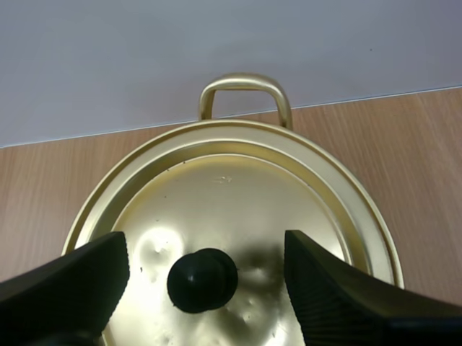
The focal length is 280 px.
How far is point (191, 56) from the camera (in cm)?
17.4
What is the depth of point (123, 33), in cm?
15.2
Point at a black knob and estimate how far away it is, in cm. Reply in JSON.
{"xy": [203, 280], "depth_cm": 11.3}
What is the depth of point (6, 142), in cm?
26.9
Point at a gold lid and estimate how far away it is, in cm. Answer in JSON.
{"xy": [238, 190], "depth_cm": 15.2}
